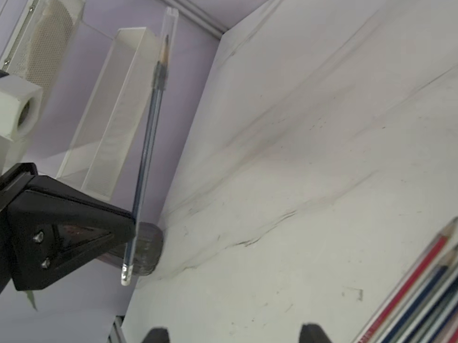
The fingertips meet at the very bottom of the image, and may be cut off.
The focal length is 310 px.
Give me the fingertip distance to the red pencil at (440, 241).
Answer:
About 19.3 cm
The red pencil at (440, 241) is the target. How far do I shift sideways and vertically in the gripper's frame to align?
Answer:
14.6 cm right, then 5.6 cm down
